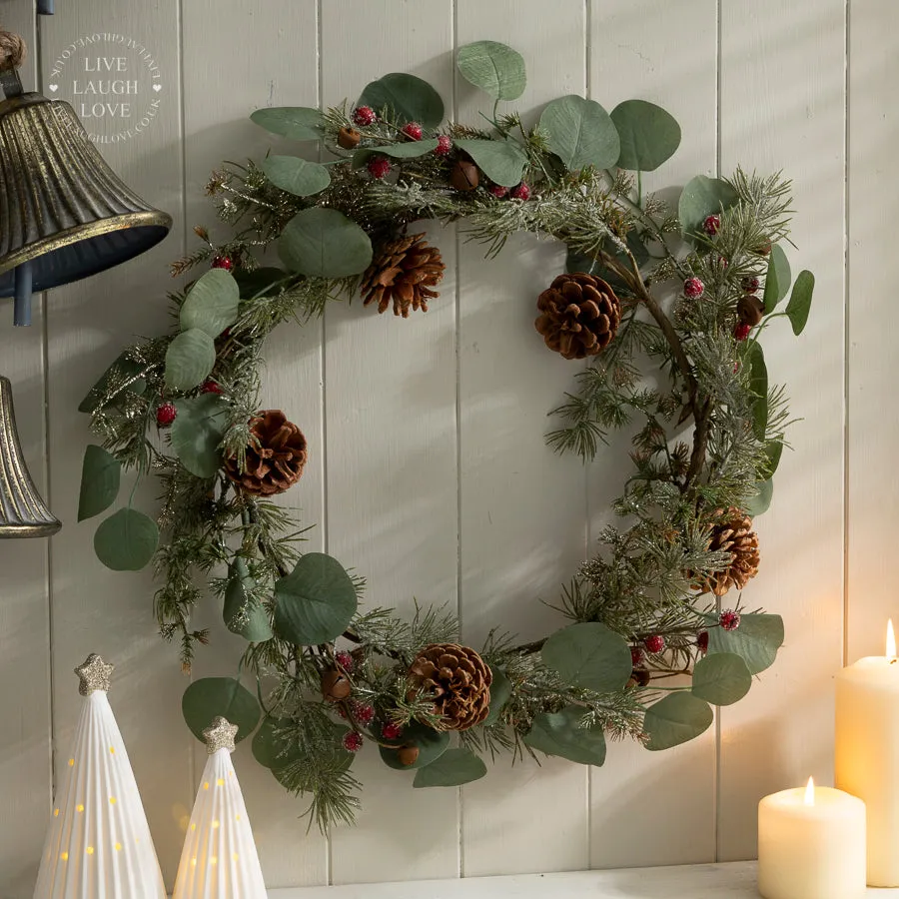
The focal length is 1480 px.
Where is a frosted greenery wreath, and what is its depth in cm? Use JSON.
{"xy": [588, 312], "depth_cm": 107.5}
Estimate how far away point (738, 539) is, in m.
1.088
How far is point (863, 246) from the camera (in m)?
1.165
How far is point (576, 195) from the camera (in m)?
1.073
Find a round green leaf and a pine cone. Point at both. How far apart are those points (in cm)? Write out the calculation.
Round green leaf: at (325, 244), depth ≈ 105.1 cm
Pine cone: at (453, 683), depth ≈ 104.0 cm
Difference across the image ≈ 32.4 cm
Depth difference = 105.1 − 104.0 = 1.1 cm
Total distance = √(difference across the image² + depth difference²) = √(32.4² + 1.1²) = 32.4 cm
